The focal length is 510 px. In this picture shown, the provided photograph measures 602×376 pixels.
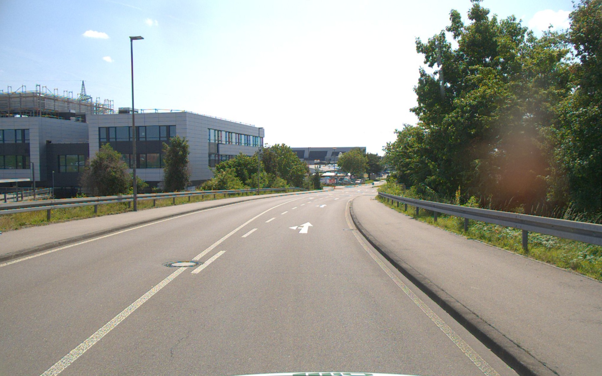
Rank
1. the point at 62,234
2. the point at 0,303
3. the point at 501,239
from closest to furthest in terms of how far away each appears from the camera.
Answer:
1. the point at 0,303
2. the point at 501,239
3. the point at 62,234

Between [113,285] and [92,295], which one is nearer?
[92,295]

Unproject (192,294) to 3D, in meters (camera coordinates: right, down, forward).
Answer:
(-1.55, 1.43, 6.96)

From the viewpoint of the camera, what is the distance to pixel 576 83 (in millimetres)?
11256

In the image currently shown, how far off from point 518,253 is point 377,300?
458cm

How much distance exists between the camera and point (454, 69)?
2525cm

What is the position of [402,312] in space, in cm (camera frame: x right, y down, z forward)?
(117, 147, 611)

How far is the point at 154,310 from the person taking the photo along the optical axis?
5.99 m

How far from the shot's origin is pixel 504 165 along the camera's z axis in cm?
1968

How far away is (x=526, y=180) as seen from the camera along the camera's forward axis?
1629 cm

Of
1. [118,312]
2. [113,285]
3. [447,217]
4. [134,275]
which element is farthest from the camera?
[447,217]

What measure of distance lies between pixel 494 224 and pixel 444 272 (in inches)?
253

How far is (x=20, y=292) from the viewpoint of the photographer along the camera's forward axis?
6.91 metres

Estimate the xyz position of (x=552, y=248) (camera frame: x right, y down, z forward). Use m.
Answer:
(4.70, 1.15, 9.63)

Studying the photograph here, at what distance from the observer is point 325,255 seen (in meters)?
11.0

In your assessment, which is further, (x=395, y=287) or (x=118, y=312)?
(x=395, y=287)

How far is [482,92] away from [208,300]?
1675cm

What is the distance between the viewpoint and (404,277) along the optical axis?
8.48 metres

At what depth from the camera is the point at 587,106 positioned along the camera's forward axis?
40.6 ft

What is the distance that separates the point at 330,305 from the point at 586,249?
530 centimetres

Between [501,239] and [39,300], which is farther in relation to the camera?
[501,239]

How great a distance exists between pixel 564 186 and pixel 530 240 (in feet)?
9.57

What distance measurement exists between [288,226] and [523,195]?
9.28 meters
